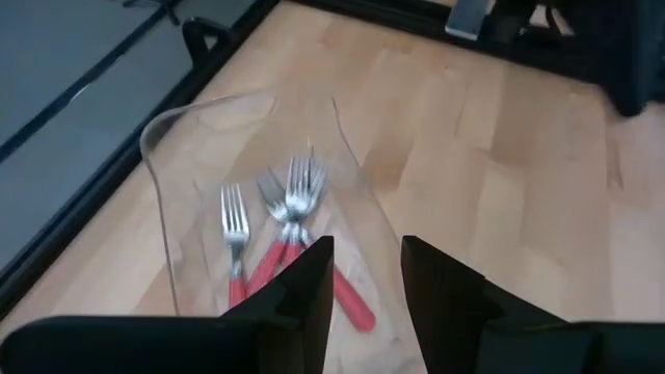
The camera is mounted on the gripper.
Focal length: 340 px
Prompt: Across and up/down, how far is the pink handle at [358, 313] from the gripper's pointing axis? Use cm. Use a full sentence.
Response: To center the pink handle at [358, 313] on the tool axis, the gripper moves 1.1 centimeters right and 15.4 centimeters down.

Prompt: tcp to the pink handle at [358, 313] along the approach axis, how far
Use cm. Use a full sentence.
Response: The along-axis distance from the fingertips to the pink handle at [358, 313] works out to 15.2 centimeters.

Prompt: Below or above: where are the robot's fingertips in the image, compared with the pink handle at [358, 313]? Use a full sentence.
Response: In the image, the robot's fingertips are above the pink handle at [358, 313].

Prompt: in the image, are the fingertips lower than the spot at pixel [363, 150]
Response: Yes.

